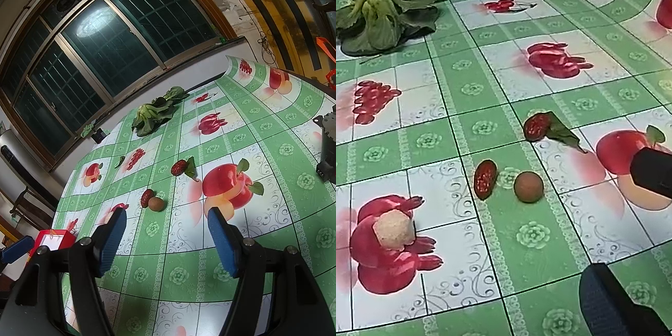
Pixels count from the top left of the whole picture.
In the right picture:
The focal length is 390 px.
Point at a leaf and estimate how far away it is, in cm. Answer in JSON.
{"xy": [558, 128], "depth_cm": 33.0}
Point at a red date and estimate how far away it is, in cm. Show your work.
Pixel: (485, 178)
Opposite edges: (480, 199), (489, 159)
Span in pixels = √((489 - 480)² + (199 - 159)²) = 41 px
True span ≈ 3.1 cm
Depth = focal length × true span / span in pixels = 390 × 3.1 / 41 = 29.5 cm
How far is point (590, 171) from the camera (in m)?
0.289
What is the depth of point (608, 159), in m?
0.296
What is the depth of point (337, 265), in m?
0.260
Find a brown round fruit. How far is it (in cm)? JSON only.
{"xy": [528, 188], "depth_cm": 26.6}
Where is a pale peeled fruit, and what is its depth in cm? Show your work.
Pixel: (394, 229)
Opposite edges: (377, 239), (413, 222)
Span in pixels = √((413 - 377)² + (239 - 222)²) = 40 px
True span ≈ 2.7 cm
Depth = focal length × true span / span in pixels = 390 × 2.7 / 40 = 26.3 cm
